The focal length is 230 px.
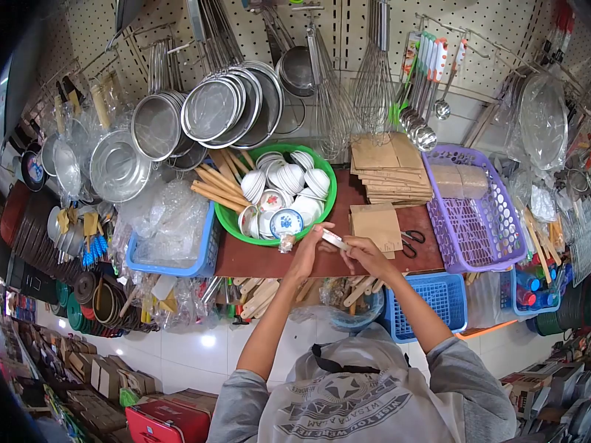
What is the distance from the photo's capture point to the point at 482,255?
574 mm

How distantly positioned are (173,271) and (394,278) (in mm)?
539

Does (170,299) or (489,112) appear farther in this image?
(170,299)

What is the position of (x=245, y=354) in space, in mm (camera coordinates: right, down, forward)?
(-102, 256, 378)

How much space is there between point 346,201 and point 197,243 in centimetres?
49.4

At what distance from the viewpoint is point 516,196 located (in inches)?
23.73

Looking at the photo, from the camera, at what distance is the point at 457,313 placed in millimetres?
855

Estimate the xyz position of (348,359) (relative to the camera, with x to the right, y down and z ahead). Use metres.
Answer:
(0.102, 0.285, 0.395)

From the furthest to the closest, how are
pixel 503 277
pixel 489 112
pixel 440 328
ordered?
1. pixel 503 277
2. pixel 489 112
3. pixel 440 328

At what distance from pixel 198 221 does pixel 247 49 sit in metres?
0.466

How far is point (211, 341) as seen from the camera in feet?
10.970

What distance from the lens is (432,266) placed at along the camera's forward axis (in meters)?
0.603

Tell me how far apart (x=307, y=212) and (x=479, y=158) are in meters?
0.700

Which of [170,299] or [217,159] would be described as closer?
[217,159]

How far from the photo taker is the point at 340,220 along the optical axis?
733mm

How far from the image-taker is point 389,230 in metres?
0.578

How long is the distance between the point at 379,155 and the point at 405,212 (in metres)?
0.230

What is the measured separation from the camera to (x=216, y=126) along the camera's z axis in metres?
0.381

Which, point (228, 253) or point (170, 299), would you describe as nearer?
point (228, 253)

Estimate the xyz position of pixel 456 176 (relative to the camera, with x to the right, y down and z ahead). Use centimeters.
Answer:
(54.8, -15.9, 62.7)

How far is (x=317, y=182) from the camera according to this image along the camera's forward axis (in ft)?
1.956

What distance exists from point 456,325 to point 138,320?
1.787 m

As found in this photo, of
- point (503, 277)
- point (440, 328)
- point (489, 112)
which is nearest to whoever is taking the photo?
point (440, 328)
